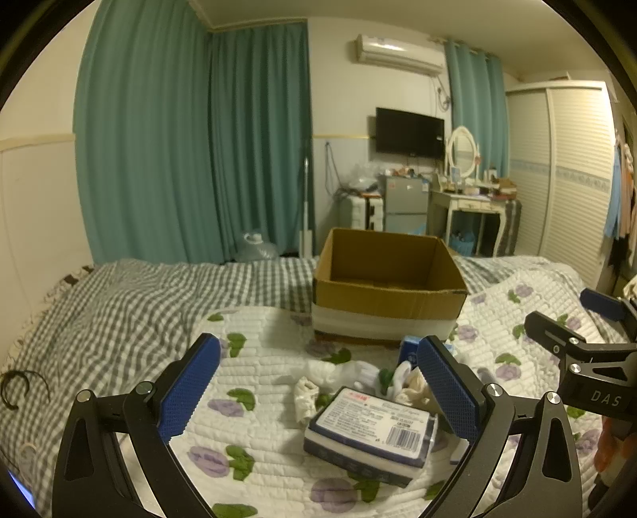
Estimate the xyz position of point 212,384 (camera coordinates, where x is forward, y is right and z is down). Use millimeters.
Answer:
(292, -145, 162)

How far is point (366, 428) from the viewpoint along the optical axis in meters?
0.185

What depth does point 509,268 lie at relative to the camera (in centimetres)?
50.7

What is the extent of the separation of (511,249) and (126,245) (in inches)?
121.36

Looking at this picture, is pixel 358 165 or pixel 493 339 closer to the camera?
pixel 493 339

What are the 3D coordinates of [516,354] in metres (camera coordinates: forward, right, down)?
(0.287, 0.329, 0.142)

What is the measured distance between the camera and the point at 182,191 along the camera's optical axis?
1.371 m

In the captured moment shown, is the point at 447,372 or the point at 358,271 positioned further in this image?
the point at 358,271

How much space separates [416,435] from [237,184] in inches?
86.47

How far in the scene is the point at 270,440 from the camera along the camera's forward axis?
213 mm

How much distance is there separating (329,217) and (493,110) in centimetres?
223.3

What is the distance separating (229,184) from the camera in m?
1.994

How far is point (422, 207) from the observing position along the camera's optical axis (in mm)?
1812

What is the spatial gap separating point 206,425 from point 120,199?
3.378 ft

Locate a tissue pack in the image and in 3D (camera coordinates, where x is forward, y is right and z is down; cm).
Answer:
(372, 432), at (17.8, 5.0, 14.6)

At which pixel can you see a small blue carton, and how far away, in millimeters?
(409, 348), 289 millimeters

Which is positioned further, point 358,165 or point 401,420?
point 358,165

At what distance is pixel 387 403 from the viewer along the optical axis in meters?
0.214

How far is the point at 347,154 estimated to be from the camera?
1960 millimetres

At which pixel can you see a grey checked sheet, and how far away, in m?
(131, 299), 0.343 m
